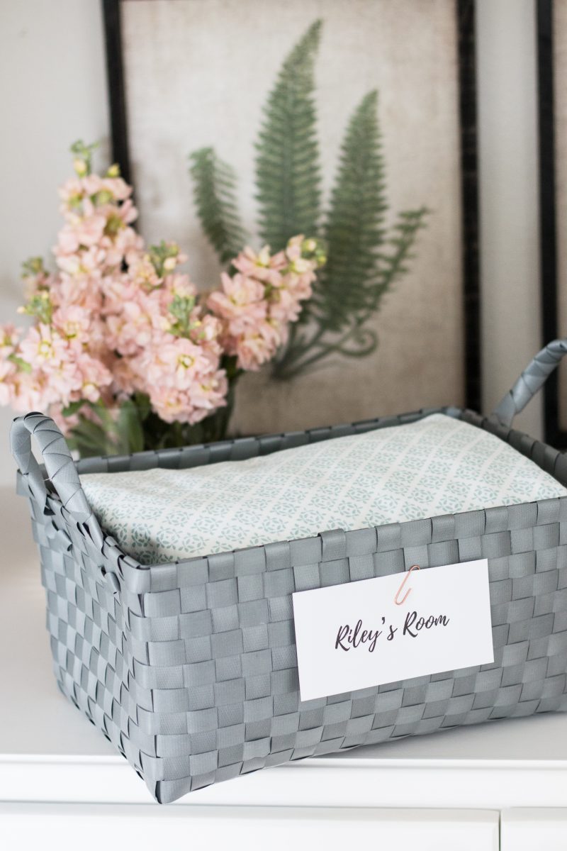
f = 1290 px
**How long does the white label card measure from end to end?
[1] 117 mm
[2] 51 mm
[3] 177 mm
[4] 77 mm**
[1]

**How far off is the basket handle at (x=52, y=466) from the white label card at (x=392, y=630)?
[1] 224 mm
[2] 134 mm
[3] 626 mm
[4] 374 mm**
[1]

